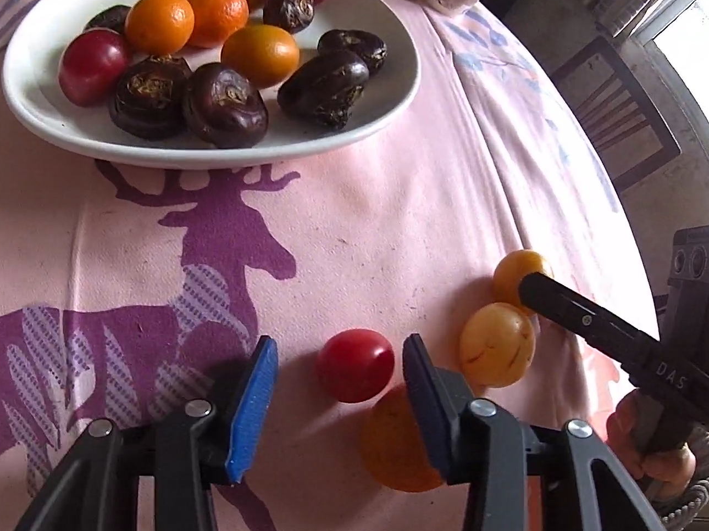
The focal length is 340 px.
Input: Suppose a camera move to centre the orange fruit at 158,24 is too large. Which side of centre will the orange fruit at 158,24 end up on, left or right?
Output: Right
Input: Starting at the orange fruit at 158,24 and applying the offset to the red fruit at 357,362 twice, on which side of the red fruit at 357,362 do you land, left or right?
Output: Right
